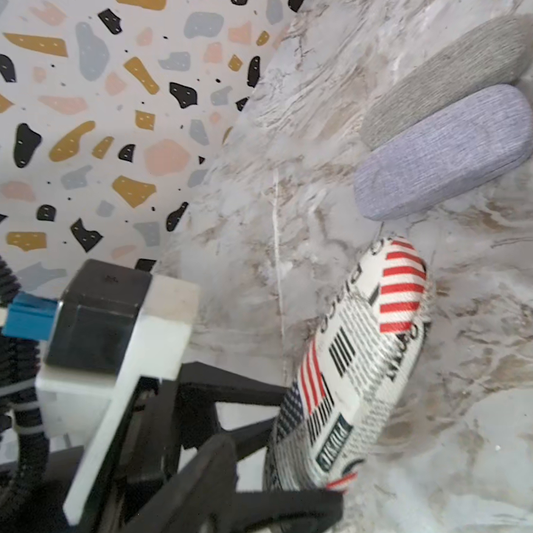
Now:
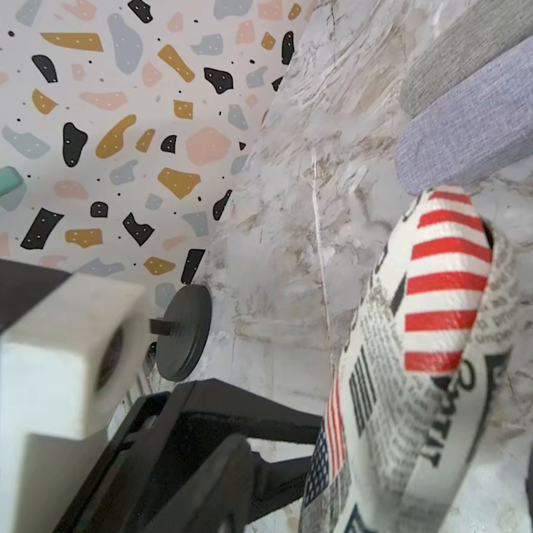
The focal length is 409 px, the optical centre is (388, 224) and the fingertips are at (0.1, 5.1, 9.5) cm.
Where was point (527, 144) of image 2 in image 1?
[466, 182]
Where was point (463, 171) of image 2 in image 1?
[413, 200]
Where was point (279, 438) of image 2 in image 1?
[253, 402]
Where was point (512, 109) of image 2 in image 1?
[455, 152]
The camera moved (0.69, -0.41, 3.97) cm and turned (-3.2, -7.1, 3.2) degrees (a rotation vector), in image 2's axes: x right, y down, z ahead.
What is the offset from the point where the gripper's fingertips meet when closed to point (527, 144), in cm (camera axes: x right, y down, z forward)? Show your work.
Same point in image 1: (466, 182)
Lens distortion: small
Without the rotation = (466, 182) rotated by (3.2, 7.1, -3.2) degrees = (518, 151)
Disparity in x = 518 - 527 = -9 px, too small to triangulate
Depth by eye: about 26.2 cm
Right of the camera: about 8.9 cm
Down from the camera: about -4.8 cm
From the fingertips = (right, down, depth) - fingertips = (8.9, -4.8, 26.2) - (0.1, 5.1, 9.5) = (8.8, -9.9, 16.7) cm
Is that point where the fingertips would close? no
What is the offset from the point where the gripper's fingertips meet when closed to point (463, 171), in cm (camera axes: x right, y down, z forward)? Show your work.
Same point in image 1: (413, 200)
Lens distortion: small
Without the rotation = (413, 200) rotated by (3.2, 7.1, -3.2) degrees = (463, 174)
Disparity in y = 174 - 171 = 3 px, too small to triangulate
Depth by eye: about 28.1 cm
Right of the camera: about 5.2 cm
Down from the camera: about -3.4 cm
From the fingertips = (right, down, depth) - fingertips = (5.2, -3.4, 28.1) - (0.1, 5.1, 9.5) = (5.1, -8.5, 18.6) cm
Is that point where the fingertips would close? no
